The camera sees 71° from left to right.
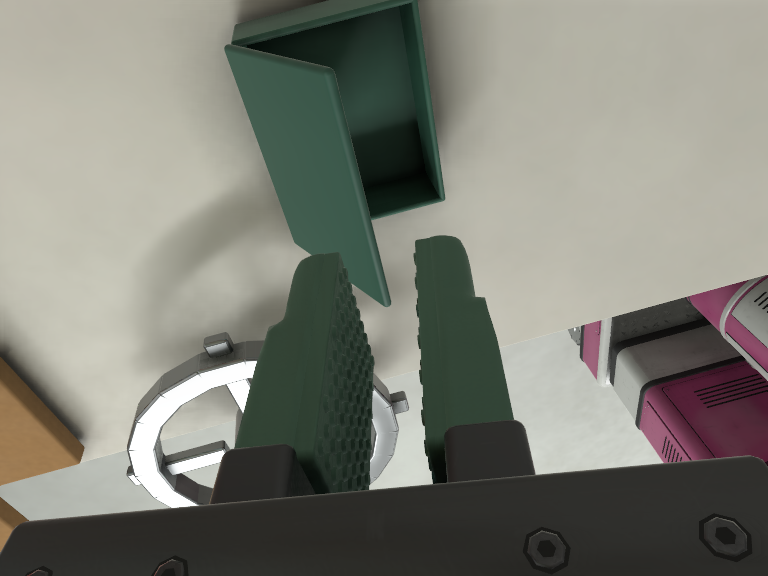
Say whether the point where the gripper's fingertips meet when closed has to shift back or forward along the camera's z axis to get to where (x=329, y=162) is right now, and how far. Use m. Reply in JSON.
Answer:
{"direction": "forward", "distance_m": 0.065}

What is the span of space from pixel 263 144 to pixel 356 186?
72 millimetres

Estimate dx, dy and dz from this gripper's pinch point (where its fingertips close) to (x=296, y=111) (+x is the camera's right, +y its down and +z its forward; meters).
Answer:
(-0.034, -0.069, 0.065)

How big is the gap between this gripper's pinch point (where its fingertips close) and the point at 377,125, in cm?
18.0

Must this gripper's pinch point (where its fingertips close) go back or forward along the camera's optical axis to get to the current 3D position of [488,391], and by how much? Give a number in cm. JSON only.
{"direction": "back", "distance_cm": 4.9}

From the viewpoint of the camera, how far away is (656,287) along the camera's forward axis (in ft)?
1.321

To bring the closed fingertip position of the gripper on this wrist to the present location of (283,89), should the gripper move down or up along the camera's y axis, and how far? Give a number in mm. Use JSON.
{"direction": "up", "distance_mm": 76}

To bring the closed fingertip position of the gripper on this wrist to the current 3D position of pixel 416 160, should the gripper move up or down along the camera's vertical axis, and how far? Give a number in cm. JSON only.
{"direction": "up", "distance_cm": 7.6}

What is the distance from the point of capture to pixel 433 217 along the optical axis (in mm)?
331

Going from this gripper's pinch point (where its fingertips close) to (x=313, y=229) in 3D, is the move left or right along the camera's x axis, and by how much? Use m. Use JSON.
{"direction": "left", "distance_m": 0.034}

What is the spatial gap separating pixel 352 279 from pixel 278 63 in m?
0.094

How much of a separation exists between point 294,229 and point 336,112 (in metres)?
0.102

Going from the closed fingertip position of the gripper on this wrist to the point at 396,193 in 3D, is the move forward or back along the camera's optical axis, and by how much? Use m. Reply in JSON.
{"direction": "forward", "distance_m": 0.164}

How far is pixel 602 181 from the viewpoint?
0.337 meters

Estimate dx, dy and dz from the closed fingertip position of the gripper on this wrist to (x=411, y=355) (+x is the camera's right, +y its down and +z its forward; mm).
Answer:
(18, 46, 268)

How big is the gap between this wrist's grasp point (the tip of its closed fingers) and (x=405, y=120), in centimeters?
18.3

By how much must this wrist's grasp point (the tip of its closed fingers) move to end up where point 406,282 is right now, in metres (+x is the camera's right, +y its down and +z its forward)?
(0.013, -0.008, 0.226)

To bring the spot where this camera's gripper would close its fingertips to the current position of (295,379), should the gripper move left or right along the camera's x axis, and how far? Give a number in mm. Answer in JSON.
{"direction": "left", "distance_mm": 17}

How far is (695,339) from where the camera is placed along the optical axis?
130.9cm

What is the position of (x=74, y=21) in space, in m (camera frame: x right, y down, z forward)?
(-0.136, -0.117, 0.237)
